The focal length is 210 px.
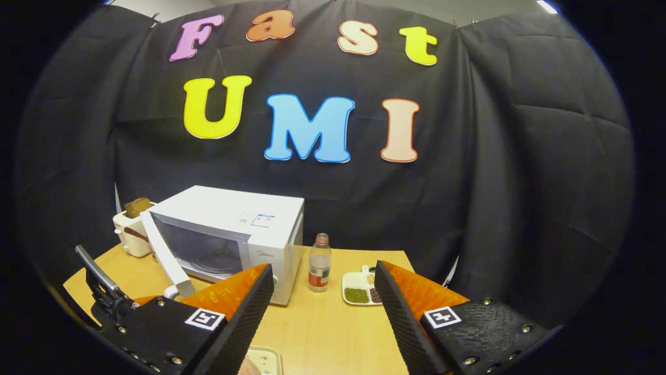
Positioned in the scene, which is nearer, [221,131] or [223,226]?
[223,226]

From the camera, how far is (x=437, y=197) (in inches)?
32.85

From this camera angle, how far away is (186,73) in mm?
639

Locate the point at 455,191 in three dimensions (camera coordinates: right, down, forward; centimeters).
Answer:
(55.1, 2.7, 82.5)

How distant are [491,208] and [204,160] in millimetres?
1181

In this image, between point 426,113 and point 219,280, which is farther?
point 426,113

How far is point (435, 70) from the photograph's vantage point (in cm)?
71.8

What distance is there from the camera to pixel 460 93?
0.722 metres

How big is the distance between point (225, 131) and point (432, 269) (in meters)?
1.200

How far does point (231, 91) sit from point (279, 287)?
80.9 cm

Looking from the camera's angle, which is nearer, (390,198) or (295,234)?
(295,234)

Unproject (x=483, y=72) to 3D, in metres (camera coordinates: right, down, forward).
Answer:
(0.681, -0.564, 0.605)

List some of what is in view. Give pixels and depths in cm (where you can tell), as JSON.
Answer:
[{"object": "white microwave", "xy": [267, 217], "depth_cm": 48.7}, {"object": "bottle", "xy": [318, 263], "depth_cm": 49.3}, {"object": "small tray", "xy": [262, 364]}]

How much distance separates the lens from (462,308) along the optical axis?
67 mm

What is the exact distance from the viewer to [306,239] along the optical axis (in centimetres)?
85.6

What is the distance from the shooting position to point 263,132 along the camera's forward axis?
0.752 m

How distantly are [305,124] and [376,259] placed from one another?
2.076ft

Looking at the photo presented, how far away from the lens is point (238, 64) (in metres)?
0.665
